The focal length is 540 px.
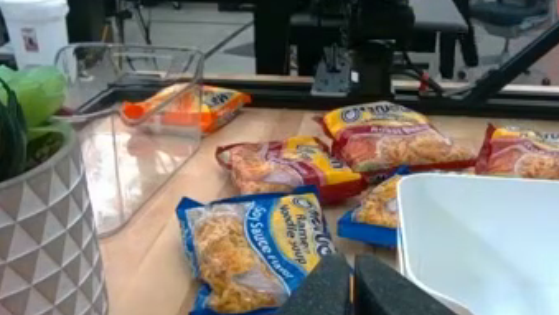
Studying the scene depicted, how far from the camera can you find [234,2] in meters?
1.129

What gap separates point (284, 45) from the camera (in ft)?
3.782

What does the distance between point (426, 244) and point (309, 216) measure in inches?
3.65

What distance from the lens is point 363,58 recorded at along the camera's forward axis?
2.355 ft

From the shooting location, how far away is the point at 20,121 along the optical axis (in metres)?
0.254

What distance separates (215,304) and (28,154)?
0.136 m

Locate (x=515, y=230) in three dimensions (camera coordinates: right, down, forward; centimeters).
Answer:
(16.6, 5.1, 36.6)

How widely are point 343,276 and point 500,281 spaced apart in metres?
0.317

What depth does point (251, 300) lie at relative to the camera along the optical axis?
0.324 m

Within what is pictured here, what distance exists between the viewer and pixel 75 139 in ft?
0.948

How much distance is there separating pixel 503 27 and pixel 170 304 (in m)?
4.096

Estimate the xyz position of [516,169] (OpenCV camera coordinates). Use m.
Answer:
(0.219, 0.011, 0.484)

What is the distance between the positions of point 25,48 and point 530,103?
4.060 m

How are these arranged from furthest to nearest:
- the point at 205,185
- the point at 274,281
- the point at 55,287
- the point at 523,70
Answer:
the point at 523,70
the point at 205,185
the point at 274,281
the point at 55,287

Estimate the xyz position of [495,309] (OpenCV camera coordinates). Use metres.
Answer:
(0.142, 0.100, 0.341)

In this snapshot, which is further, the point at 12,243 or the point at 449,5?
the point at 449,5

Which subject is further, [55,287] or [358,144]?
[358,144]

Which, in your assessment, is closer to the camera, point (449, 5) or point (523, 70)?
point (523, 70)

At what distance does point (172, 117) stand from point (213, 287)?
0.313 metres

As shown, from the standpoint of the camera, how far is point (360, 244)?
418 millimetres

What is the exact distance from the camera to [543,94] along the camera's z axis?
29.61 inches

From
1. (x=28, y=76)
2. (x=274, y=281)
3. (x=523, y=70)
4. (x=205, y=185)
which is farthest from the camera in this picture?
(x=523, y=70)

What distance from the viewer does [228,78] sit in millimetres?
839
